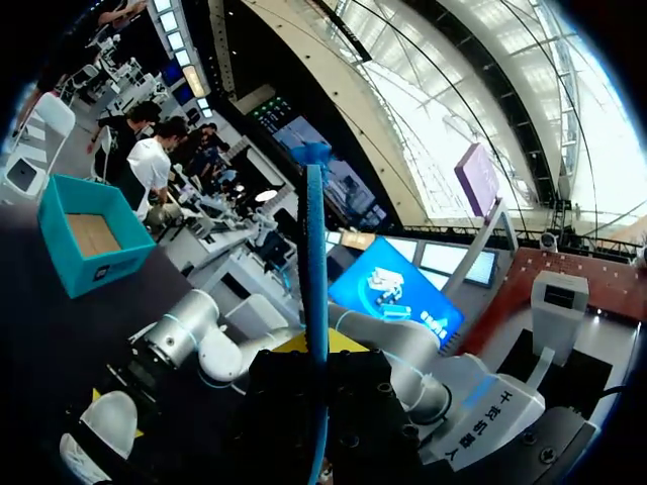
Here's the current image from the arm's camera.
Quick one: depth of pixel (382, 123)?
545cm
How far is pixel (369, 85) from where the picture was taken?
457cm
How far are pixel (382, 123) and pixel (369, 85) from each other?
128cm
